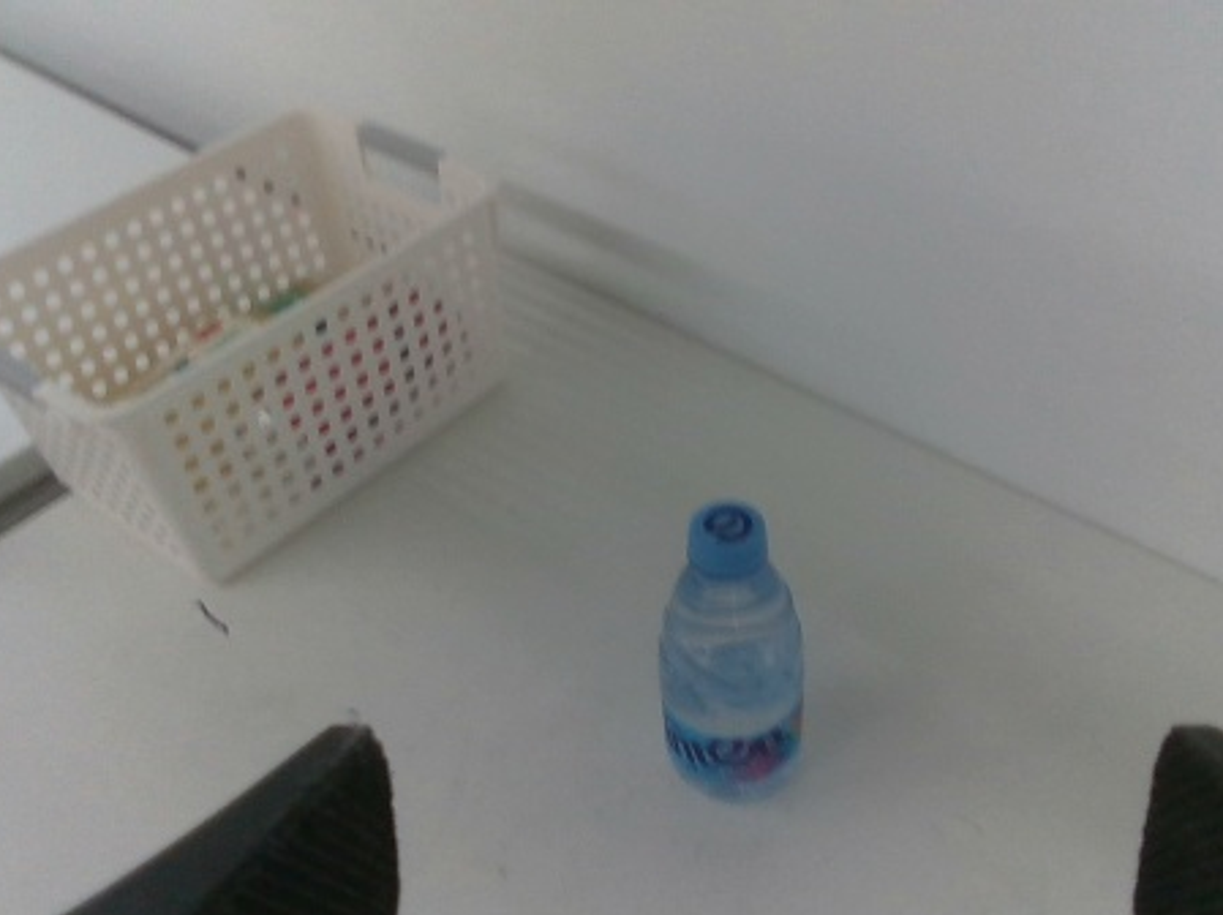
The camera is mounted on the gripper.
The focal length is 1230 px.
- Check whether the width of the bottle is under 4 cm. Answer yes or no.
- No
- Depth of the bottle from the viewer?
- 51 cm
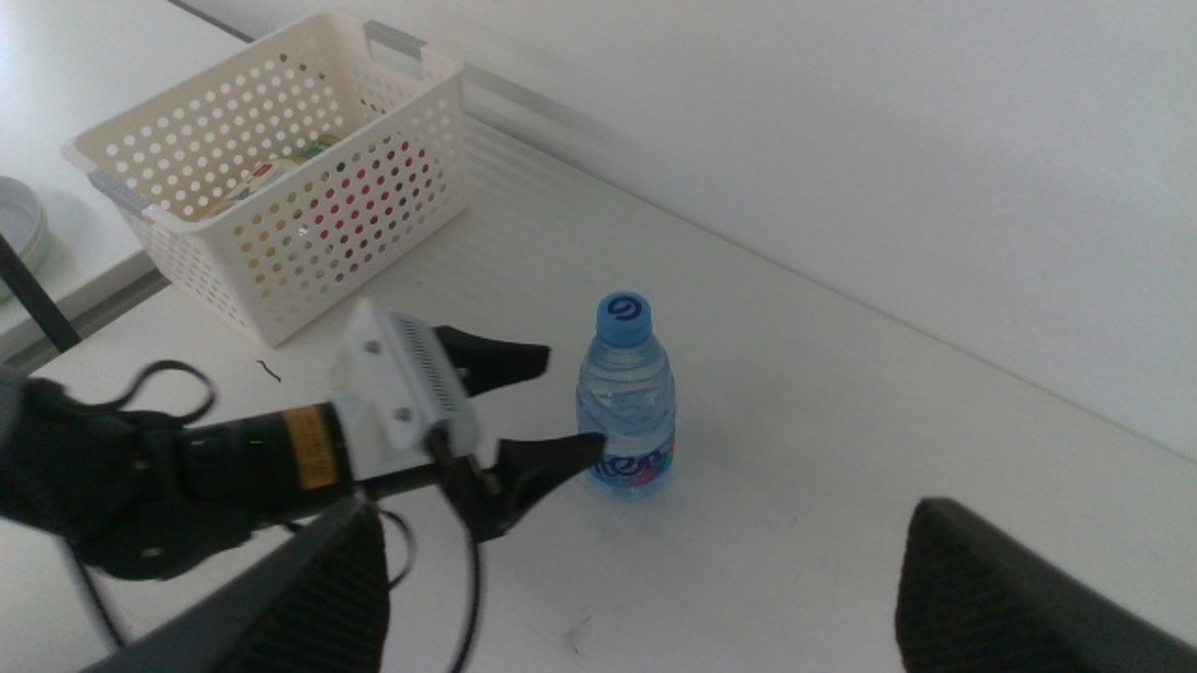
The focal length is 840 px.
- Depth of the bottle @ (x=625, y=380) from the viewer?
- 50 cm
